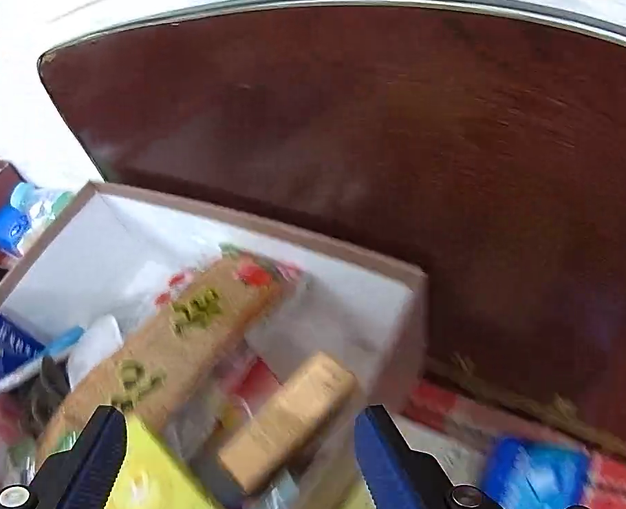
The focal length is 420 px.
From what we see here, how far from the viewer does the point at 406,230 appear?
20.9 cm

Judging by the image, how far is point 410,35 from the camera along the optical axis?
13.1 cm

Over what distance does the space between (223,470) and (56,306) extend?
25.2 centimetres

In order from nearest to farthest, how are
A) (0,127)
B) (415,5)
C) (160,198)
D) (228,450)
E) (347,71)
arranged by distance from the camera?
(415,5) < (347,71) < (228,450) < (160,198) < (0,127)

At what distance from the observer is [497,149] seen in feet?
0.480

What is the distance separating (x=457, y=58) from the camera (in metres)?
0.128

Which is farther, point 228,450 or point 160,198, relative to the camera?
point 160,198

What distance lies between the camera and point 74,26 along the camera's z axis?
22.8 cm

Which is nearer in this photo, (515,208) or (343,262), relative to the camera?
(515,208)

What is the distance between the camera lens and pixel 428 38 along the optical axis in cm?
12.9

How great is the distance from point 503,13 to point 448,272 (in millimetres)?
134

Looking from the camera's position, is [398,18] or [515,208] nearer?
[398,18]

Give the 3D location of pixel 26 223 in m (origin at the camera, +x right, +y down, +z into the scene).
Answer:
(-0.368, -0.050, 0.461)

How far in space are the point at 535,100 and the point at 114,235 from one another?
37.7cm

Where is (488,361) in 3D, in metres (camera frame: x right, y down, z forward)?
(0.112, 0.063, 0.245)

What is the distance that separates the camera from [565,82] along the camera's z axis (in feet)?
0.360

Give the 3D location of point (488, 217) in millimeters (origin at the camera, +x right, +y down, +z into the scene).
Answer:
(76, -17, 172)

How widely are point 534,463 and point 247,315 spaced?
0.630 feet

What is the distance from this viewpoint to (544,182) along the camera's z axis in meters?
0.142

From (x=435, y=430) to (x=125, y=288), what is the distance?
13.10 inches

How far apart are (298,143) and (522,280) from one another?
126mm

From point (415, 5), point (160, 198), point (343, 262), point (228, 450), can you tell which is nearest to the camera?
point (415, 5)

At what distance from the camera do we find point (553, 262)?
165 millimetres
